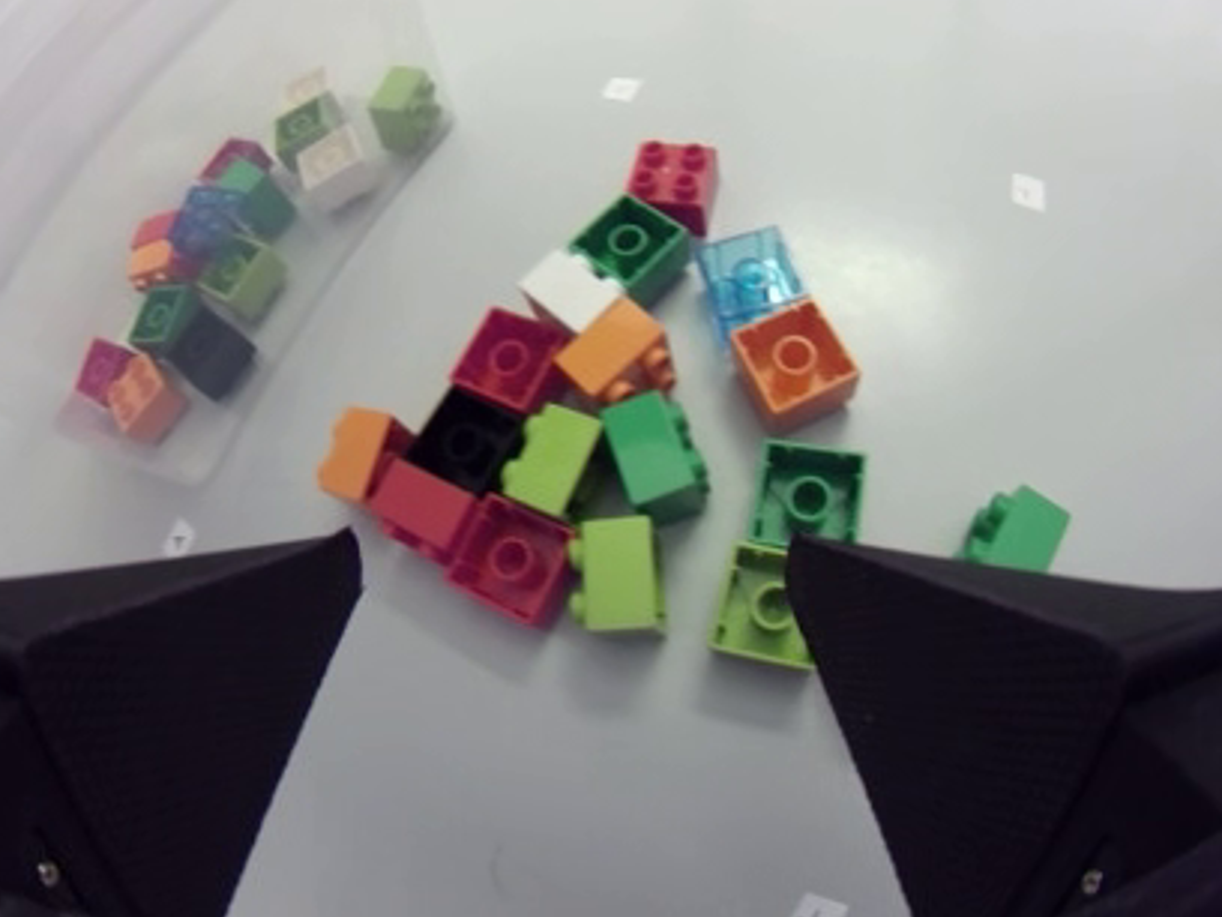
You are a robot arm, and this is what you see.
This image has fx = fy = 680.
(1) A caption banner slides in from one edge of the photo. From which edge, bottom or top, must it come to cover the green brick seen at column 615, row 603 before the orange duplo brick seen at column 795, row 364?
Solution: bottom
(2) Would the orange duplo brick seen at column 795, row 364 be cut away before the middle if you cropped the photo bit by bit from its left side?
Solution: no
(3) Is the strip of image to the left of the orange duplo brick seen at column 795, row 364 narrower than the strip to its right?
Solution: no
